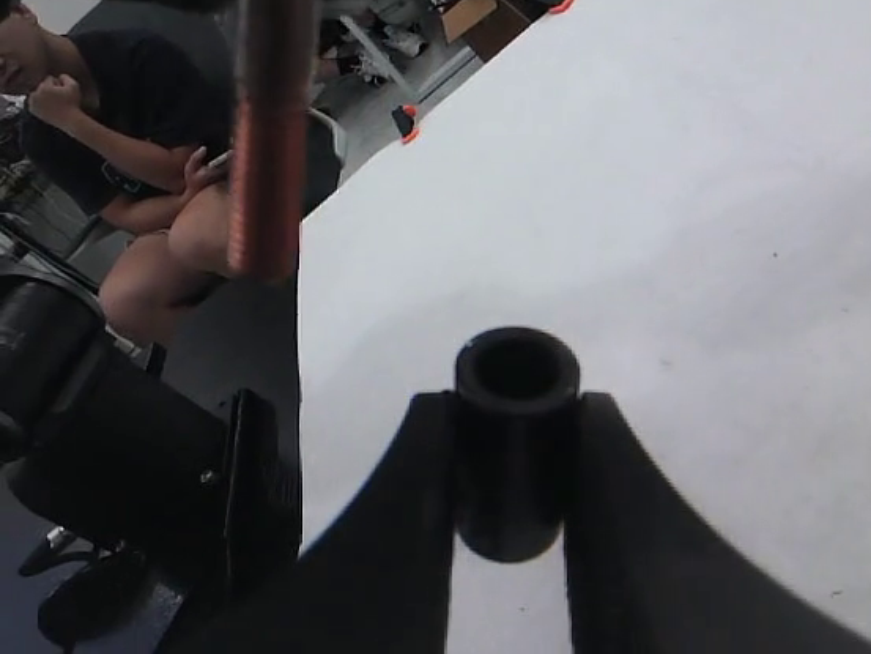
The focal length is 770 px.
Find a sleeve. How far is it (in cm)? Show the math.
Pixel: (186, 109)
Edges: (181, 49), (181, 145)
Apparent span = 145 - 49 = 96 px
Real span ≈ 20.6 cm
Distance = focal length × real span / apparent span = 770 × 20.6 / 96 = 165.2 cm
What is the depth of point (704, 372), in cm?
30.4
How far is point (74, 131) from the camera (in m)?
1.564
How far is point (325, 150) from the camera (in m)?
1.949
